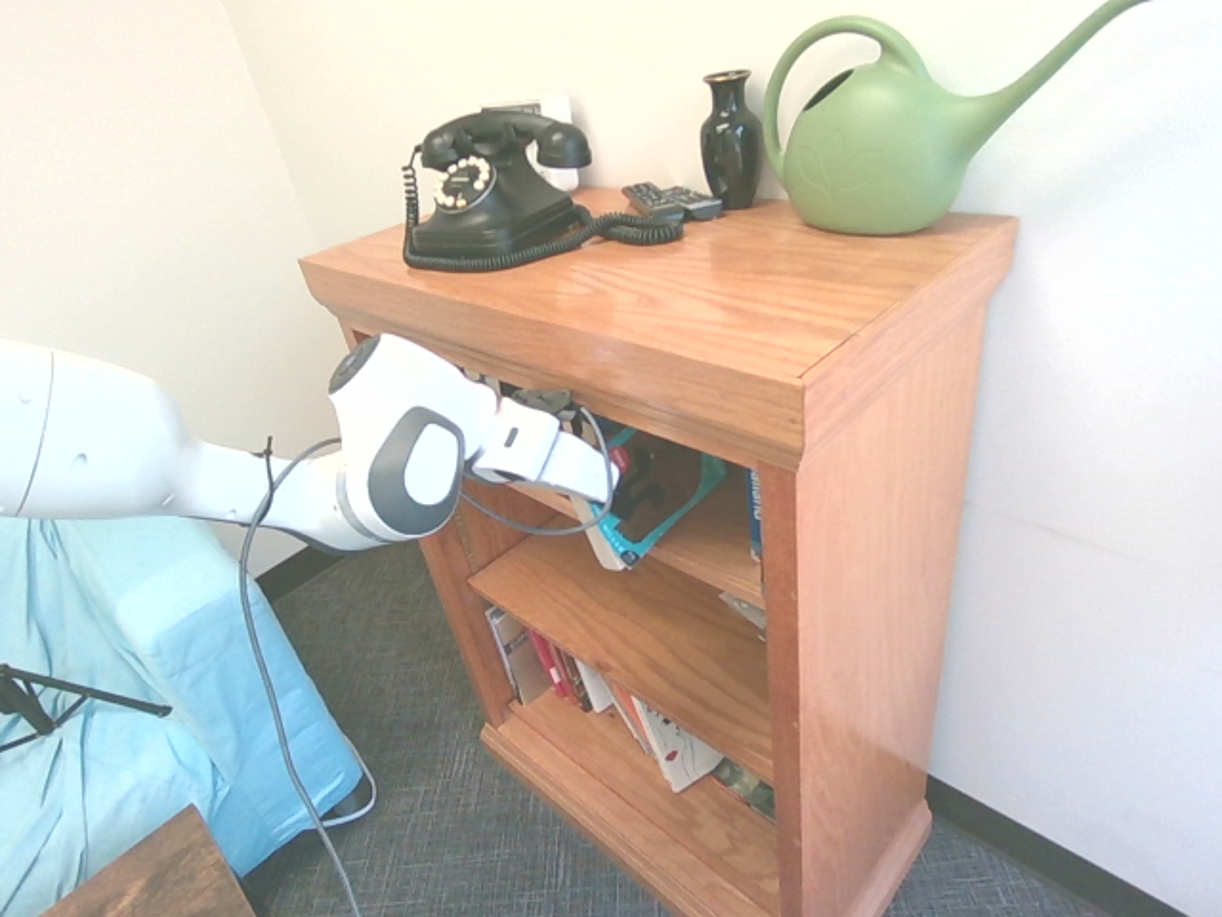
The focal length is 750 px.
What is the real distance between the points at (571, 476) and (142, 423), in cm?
33.8
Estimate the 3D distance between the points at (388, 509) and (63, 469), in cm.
21.7
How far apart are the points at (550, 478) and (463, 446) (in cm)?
8.5
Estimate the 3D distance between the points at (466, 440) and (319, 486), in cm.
13.5
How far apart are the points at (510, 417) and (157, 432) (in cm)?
29.3
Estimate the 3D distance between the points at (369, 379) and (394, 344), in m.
0.042
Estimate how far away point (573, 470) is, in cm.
69.1
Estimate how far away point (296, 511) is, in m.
0.677
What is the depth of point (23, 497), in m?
0.462
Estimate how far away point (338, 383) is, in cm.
63.5
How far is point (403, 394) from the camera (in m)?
0.636
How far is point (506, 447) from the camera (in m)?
0.693
